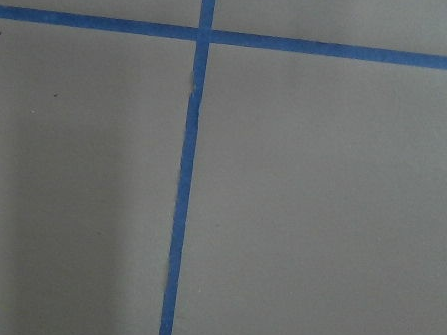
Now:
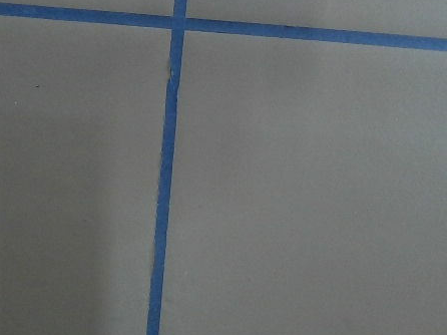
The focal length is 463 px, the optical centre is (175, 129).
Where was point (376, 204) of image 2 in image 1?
[401, 231]
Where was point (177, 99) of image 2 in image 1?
[199, 115]
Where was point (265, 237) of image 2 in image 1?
[283, 259]
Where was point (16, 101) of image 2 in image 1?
[34, 110]
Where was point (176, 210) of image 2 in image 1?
[194, 227]
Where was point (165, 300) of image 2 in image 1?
[178, 317]
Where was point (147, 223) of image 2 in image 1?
[163, 239]
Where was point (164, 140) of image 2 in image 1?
[184, 156]
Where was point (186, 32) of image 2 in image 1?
[212, 45]
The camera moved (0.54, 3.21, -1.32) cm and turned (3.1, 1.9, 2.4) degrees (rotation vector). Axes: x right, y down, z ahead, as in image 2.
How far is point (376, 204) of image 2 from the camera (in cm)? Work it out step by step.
Same point in image 1: (401, 231)
Lens distortion: small
Without the rotation = (401, 231) rotated by (-3.1, -1.9, -2.4) degrees = (390, 247)
Parallax in y = 247 - 204 = 43 px
Pixels from centre = 247 - 129 = 118 px
Depth = (focal length · move down - pixels from centre · move ahead) / parallax = (463 · 3.21 - 118 · (-1.32)) / 43 = (1486.23 - (-155.76)) / 43 = 1641.99 / 43 = 38.2 cm
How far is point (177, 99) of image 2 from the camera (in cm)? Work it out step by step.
Same point in image 1: (199, 115)
Lens distortion: small
Without the rotation = (199, 115) rotated by (-3.1, -1.9, -2.4) degrees = (184, 139)
Parallax in y = 139 - 99 = 40 px
Pixels from centre = 139 - 129 = 10 px
Depth = (focal length · move down - pixels from centre · move ahead) / parallax = (463 · 3.21 - 10 · (-1.32)) / 40 = (1486.23 - (-13.2)) / 40 = 1499.43 / 40 = 37.5 cm
